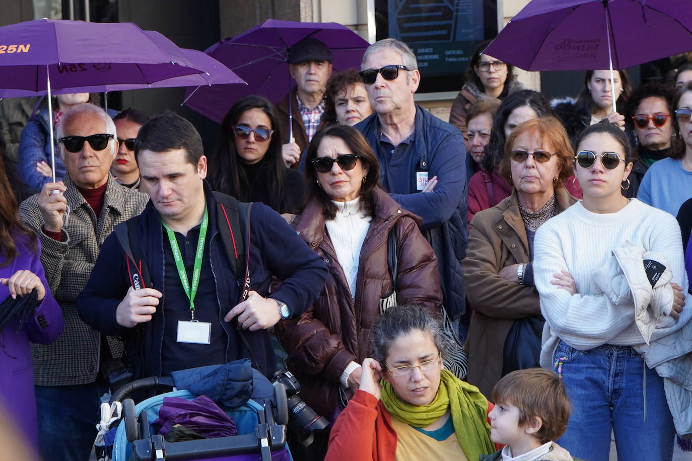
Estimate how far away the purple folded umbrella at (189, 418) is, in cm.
659.4
